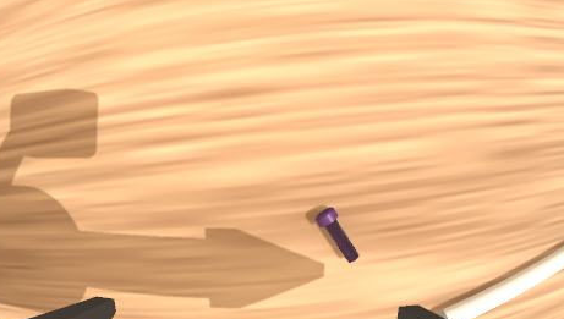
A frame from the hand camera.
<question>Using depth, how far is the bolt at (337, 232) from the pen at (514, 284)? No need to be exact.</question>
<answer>99 millimetres</answer>
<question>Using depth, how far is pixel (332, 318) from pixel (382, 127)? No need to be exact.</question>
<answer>90 millimetres</answer>
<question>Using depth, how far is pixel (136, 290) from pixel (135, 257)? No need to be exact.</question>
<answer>17 millimetres</answer>
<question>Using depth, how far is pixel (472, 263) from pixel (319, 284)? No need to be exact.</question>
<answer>77 millimetres</answer>
